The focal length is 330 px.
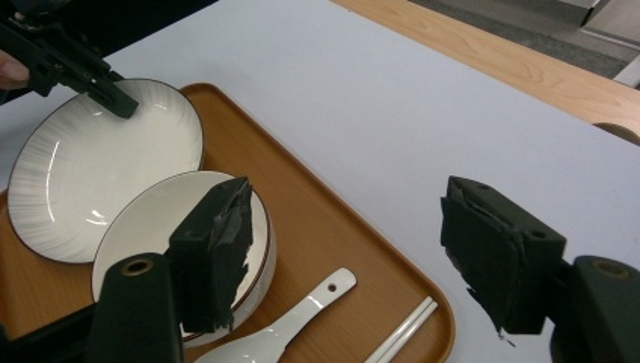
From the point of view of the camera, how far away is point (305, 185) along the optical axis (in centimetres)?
29.8

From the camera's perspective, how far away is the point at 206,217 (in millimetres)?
77

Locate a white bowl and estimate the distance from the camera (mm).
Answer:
[144, 220], 226 mm

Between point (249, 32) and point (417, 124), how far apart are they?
284 mm

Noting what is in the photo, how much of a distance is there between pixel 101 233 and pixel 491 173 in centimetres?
34.8

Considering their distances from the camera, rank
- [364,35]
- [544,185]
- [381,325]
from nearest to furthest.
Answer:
[381,325] → [544,185] → [364,35]

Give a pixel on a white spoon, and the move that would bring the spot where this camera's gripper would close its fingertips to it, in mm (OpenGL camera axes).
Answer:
(280, 333), offset (-35, -94, -103)

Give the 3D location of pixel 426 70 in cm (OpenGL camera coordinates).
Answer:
(12.2, 12.5, -37.2)

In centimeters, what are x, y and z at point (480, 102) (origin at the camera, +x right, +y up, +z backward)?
(16.5, 8.0, -33.4)

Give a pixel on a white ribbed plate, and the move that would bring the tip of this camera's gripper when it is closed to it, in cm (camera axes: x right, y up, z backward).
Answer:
(89, 165), offset (-23.6, 2.2, -21.0)

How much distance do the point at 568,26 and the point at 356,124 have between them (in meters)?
1.543

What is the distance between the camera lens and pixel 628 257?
9.13 inches

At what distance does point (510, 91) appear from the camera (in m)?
0.338

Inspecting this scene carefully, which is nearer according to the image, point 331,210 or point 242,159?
point 331,210

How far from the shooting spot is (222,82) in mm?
405

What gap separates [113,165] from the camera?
1.062ft

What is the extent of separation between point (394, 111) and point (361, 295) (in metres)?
0.193

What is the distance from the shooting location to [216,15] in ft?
1.649

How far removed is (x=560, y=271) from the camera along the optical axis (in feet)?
0.224

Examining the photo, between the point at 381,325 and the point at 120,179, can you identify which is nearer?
the point at 381,325
